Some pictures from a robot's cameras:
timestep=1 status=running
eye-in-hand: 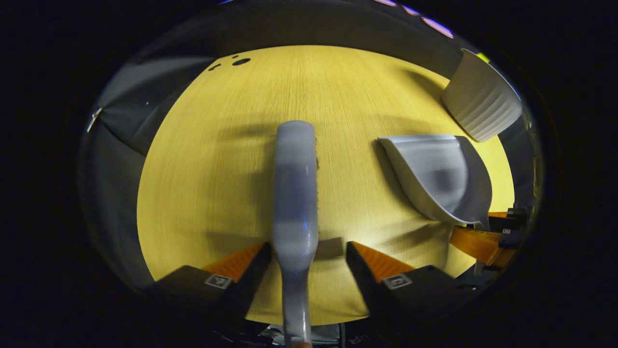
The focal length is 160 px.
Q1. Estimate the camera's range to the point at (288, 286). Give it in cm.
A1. 9.4 cm

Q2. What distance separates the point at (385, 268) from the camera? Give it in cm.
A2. 7.9 cm

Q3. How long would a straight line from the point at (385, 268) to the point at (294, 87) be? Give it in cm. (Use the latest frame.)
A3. 26.7 cm

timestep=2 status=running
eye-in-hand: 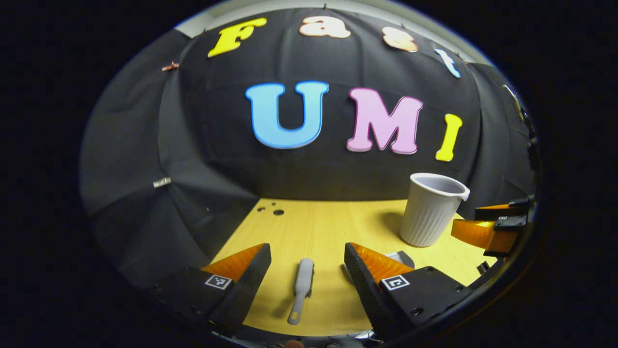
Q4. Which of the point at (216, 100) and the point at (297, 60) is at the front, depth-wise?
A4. the point at (297, 60)

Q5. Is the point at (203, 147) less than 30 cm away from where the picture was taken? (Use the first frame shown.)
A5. yes

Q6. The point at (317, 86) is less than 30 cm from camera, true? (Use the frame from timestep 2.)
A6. no

